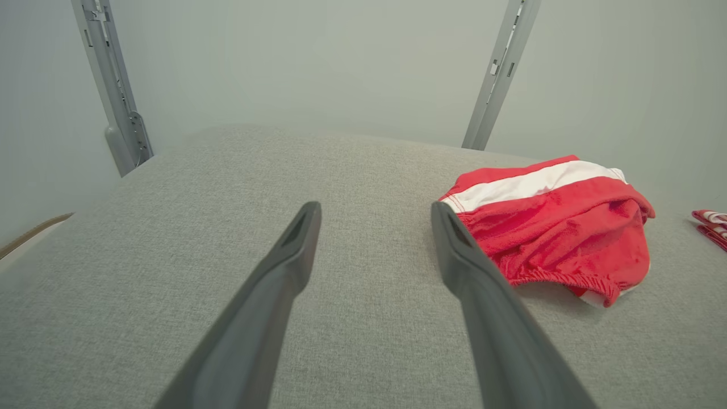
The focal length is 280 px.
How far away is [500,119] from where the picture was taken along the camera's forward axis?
79.1cm

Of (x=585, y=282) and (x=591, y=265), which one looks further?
(x=591, y=265)

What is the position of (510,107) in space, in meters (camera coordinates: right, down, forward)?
(0.411, -0.249, 0.771)

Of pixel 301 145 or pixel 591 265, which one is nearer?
pixel 591 265

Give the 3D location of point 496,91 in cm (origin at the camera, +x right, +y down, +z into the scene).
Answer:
(36.3, -28.4, 75.1)

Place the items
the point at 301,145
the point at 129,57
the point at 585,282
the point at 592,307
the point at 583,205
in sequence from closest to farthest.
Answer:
the point at 585,282
the point at 592,307
the point at 583,205
the point at 301,145
the point at 129,57

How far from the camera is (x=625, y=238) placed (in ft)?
0.916

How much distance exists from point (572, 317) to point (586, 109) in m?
0.778

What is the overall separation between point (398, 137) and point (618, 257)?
2.051ft

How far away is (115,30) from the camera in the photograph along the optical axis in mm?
670

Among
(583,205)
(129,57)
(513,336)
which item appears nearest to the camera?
(513,336)

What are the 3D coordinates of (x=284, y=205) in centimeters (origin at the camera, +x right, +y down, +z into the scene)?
(-8.6, 1.0, 29.9)

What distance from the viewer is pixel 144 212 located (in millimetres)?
276

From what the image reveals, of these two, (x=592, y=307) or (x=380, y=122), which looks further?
(x=380, y=122)

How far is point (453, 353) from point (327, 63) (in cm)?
71.2

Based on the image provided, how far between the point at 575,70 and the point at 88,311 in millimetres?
1004

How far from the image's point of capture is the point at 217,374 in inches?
2.06

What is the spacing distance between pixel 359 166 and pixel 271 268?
0.323 meters

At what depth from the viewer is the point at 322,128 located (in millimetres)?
813

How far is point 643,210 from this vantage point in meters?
0.306

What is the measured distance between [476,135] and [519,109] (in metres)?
0.132

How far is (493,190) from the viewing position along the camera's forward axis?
265 millimetres

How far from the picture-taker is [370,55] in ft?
2.322
